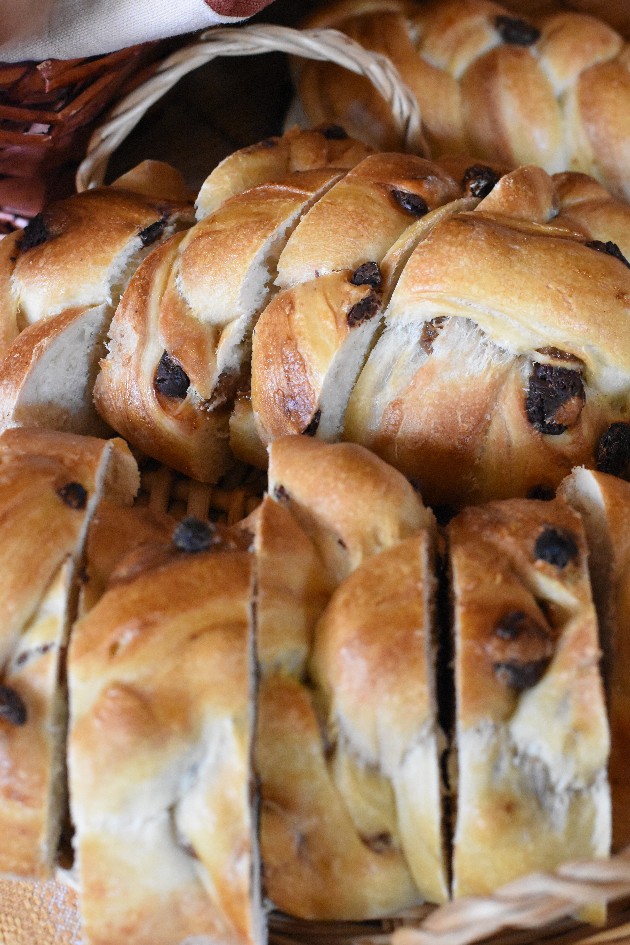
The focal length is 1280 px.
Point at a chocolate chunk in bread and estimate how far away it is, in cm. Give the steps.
Position in the image: (554, 398)
Edge pixels: (551, 435), (556, 367)
Span in pixels = √((556 − 551)² + (435 − 367)²) = 68 px
Real span ≈ 1.5 cm
Distance = focal length × real span / span in pixels = 1280 × 1.5 / 68 = 28.2 cm
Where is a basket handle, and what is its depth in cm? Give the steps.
Position in the image: (249, 47)
Edge pixels: (93, 132), (391, 64)
Span in pixels = √((391 − 93)² + (132 − 64)²) = 306 px
Real span ≈ 8.6 cm
Distance = focal length × real span / span in pixels = 1280 × 8.6 / 306 = 36.0 cm
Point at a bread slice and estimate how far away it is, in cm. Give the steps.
Position in the image: (293, 705)
Edge pixels: (308, 440), (327, 917)
Span in pixels = √((327 − 308)² + (917 − 440)²) = 477 px
Real span ≈ 9.0 cm
Distance = focal length × real span / span in pixels = 1280 × 9.0 / 477 = 24.2 cm
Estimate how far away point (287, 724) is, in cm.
23.9
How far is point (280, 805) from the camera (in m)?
0.238
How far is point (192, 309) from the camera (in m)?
0.306
